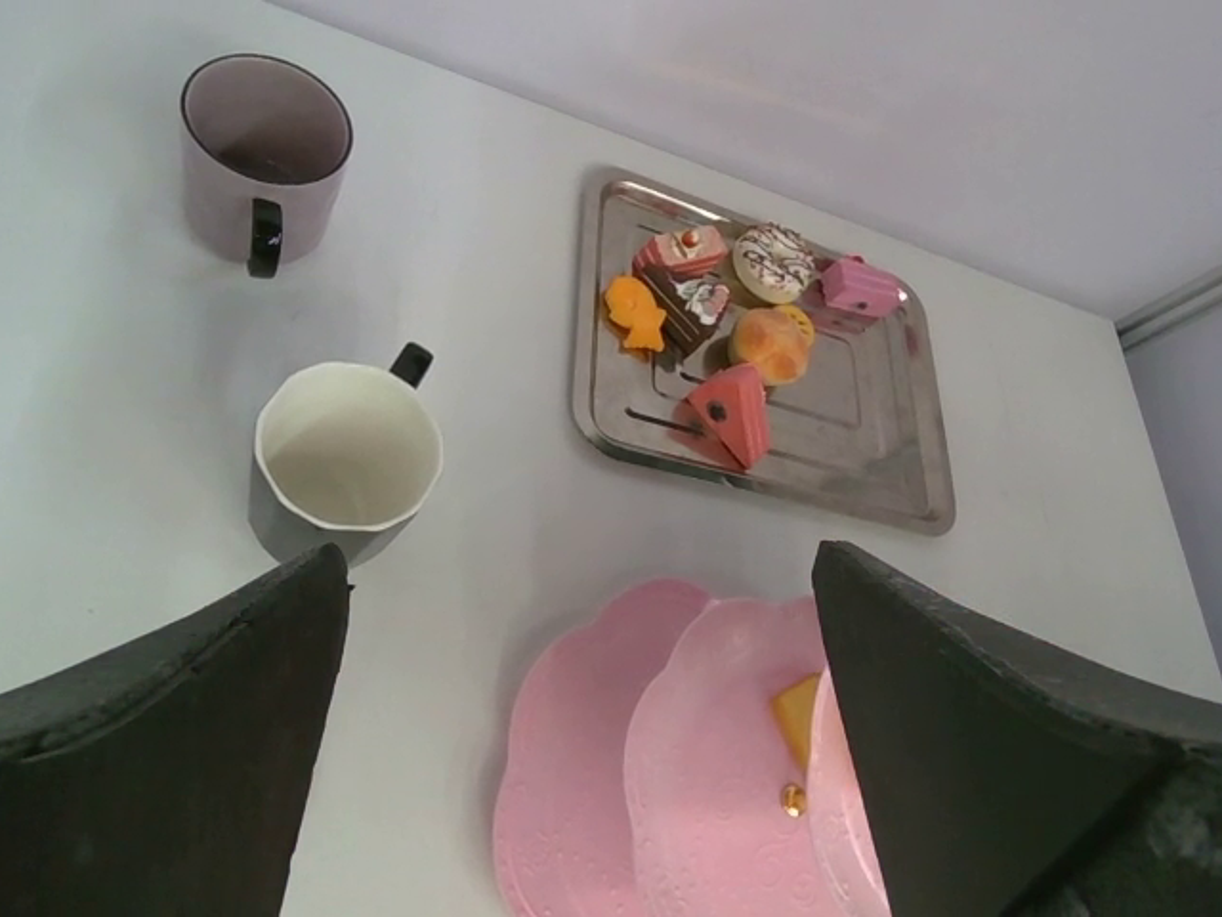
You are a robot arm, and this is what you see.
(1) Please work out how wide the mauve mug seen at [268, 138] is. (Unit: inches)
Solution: About 3.4 inches
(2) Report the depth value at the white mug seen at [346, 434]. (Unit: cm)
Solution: About 42.8 centimetres
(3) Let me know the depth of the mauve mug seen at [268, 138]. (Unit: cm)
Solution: About 50.6 centimetres
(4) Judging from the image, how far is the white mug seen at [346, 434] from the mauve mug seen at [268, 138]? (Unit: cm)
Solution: About 21.5 centimetres
